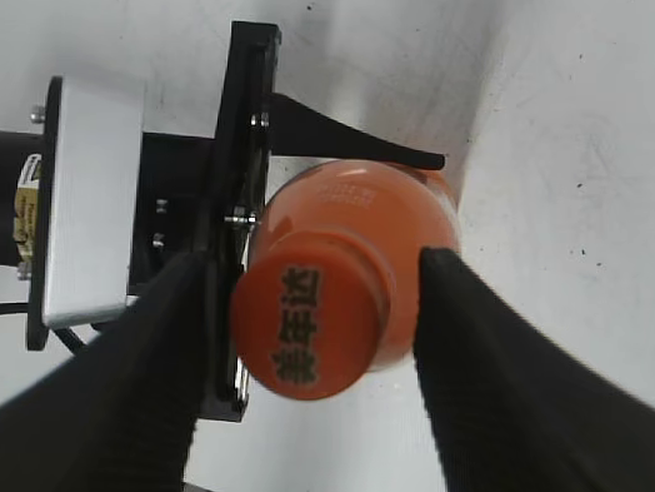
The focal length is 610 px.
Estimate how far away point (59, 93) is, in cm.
16.8
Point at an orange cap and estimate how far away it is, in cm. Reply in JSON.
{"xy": [306, 314], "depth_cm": 11.2}
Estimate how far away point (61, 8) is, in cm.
39.1
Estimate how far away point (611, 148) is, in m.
0.32
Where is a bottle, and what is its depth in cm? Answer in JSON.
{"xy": [325, 298], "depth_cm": 11.2}
